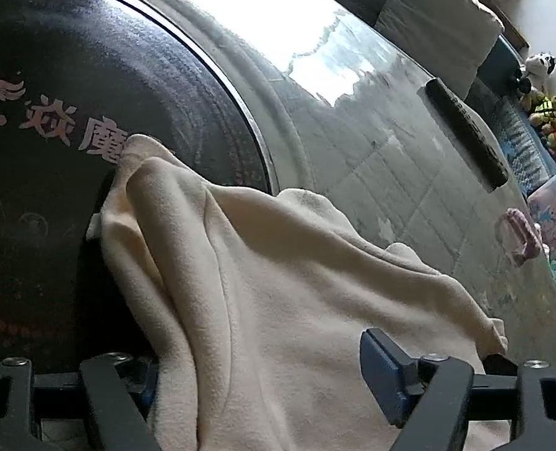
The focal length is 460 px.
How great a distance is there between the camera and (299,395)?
0.158 meters

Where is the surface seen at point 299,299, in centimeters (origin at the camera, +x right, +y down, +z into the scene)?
(0.9, 3.0, 18.3)

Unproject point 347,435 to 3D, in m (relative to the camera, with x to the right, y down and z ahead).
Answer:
(0.027, 0.080, 0.162)

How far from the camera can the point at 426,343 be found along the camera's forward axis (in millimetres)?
221

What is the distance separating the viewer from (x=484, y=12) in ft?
5.675

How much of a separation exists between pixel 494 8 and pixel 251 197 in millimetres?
2656

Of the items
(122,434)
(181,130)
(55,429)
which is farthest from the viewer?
(181,130)

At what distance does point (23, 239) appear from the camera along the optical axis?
14.8cm

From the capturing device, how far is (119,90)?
0.213 metres

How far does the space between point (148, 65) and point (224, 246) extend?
0.419ft

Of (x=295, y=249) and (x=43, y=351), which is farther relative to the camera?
(x=295, y=249)

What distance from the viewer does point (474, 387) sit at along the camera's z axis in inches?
3.57

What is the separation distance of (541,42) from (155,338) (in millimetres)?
2842

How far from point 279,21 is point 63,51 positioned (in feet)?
0.704

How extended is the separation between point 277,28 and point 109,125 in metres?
0.210

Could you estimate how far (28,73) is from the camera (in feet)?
0.590

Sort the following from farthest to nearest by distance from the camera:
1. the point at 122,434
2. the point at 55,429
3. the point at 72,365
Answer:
the point at 72,365 > the point at 55,429 > the point at 122,434

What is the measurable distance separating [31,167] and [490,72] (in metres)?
2.328

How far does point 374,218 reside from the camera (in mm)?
299

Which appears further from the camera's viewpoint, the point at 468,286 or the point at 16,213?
the point at 468,286

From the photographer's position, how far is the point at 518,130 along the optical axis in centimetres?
202.2

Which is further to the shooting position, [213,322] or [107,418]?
[213,322]

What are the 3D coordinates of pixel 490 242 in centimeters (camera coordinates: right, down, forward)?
(21.4, 1.7, 43.0)
